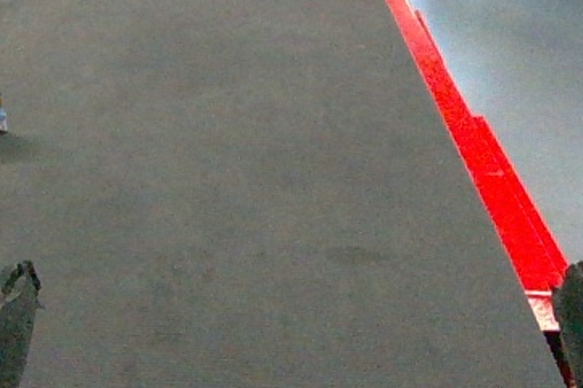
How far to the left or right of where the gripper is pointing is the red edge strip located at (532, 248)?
right by 19.0cm
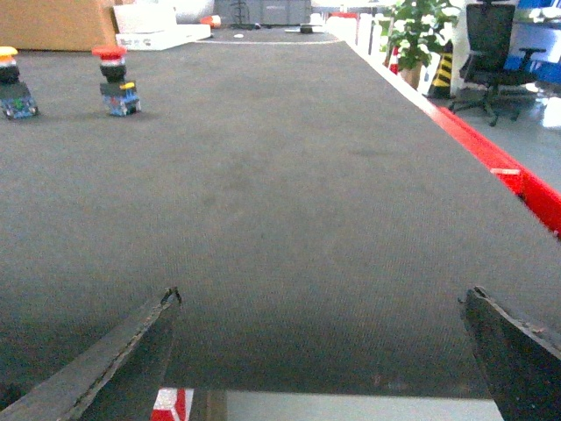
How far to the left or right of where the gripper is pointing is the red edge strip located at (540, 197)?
right by 20.5cm
